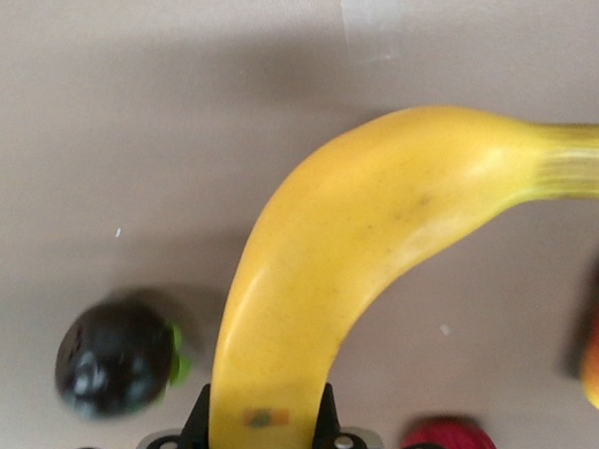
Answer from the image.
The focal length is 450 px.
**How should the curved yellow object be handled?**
Grip it gently but securely around its body so it doesn't get squashed or slip.

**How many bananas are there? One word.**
One

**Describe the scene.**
A large yellow banana is at the gripper, above a plain greyish-brown surface. A dark, shiny, rounded item with a green top lies to the left. Parts of a red item and an orange-yellow item show at the bottom and right edges.

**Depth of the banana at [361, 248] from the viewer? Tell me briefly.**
The camera is 11.0 cm from the banana at [361, 248].

